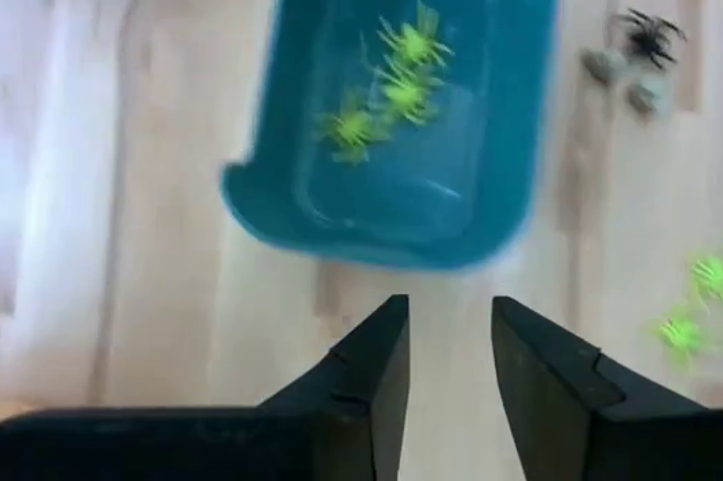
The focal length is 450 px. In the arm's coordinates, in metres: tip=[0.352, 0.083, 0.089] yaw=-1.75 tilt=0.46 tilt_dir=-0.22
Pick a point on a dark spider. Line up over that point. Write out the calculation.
Dark spider: at (648, 36)
Going straight down, the gripper lands at: (431, 302)
Offset right in the image ≈ 0.105 m
Offset up in the image ≈ 0.126 m
Image right, in the arm's axes = (cos(yaw), sin(yaw)) = (cos(-1.75), sin(-1.75)) = (-0.178, -0.984)
Image up, in the arm's axes = (-sin(yaw), cos(yaw)) = (0.984, -0.178)
Move = offset right × image right + offset up × image up = 0.105 × (-0.178, -0.984) + 0.126 × (0.984, -0.178) = (0.105, -0.126) m
Target = tip + move = (0.352, 0.083) + (0.105, -0.126) = (0.457, -0.043) m
Length of the move = √(0.105² + (-0.126)²) = 0.164 m
Lined up to begin with (within 0.02 m)? 0.164 ≥ 0.02, so no
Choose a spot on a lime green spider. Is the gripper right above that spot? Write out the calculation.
Lime green spider: at (715, 281)
Going straight down, the gripper lands at: (431, 302)
Offset right in the image ≈ 0.134 m
Offset up in the image ≈ 0.009 m
Image right, in the arm's axes = (cos(yaw), sin(yaw)) = (cos(-1.75), sin(-1.75)) = (-0.178, -0.984)
Image up, in the arm's axes = (-sin(yaw), cos(yaw)) = (0.984, -0.178)
Move = offset right × image right + offset up × image up = 0.134 × (-0.178, -0.984) + 0.009 × (0.984, -0.178) = (-0.015, -0.133) m
Target = tip + move = (0.352, 0.083) + (-0.015, -0.133) = (0.337, -0.050) m
Length of the move = √((-0.015)² + (-0.133)²) = 0.134 m
Lined up (within 0.02 m)? 0.134 ≥ 0.02, so no
